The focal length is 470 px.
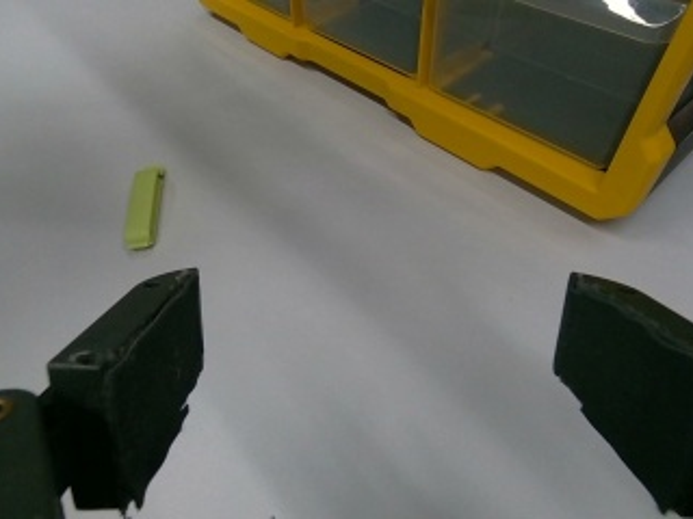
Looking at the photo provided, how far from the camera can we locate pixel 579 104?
8.78 inches

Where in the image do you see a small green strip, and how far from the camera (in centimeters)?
(144, 206), 25.5 centimeters

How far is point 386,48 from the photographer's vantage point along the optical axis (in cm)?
29.6

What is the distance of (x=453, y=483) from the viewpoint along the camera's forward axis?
166 millimetres

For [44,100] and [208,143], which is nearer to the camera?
[208,143]

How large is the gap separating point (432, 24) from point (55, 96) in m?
0.286

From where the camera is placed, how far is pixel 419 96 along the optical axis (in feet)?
0.927

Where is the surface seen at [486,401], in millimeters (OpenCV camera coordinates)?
(54, 55, 185)

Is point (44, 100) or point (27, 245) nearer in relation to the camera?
point (27, 245)

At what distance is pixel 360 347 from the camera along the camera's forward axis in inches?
7.98

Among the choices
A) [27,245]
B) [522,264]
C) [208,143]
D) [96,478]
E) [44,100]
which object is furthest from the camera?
[44,100]

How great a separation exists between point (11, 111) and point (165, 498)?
32.2 centimetres

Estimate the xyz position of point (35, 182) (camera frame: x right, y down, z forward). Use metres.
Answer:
(-0.194, -0.048, 0.287)

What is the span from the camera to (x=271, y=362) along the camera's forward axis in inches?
7.90

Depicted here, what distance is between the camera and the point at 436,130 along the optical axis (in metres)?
0.281

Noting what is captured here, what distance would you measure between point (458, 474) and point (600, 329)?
103mm

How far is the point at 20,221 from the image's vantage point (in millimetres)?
265

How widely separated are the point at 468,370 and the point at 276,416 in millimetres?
80
